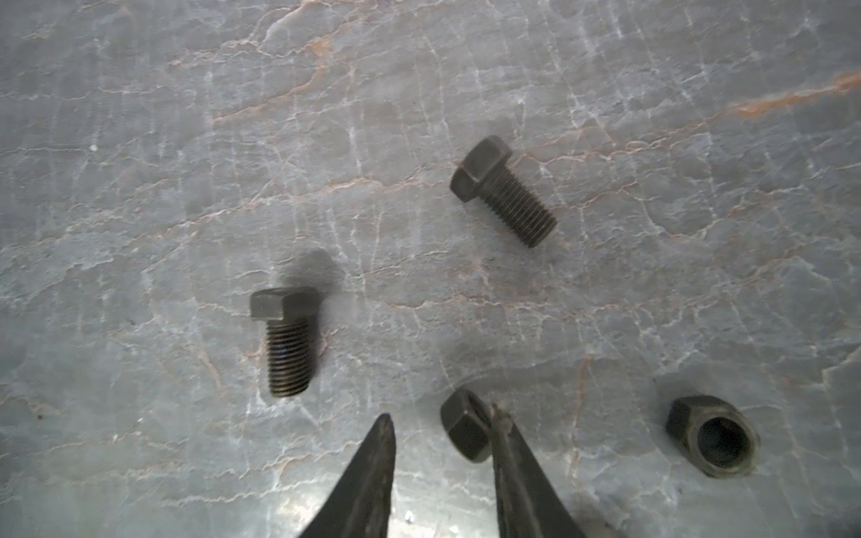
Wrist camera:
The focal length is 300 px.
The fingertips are 30 millimeters off the tabletop.
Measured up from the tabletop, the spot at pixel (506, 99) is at 0 millimeters.
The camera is 128 millimeters above the tabletop.
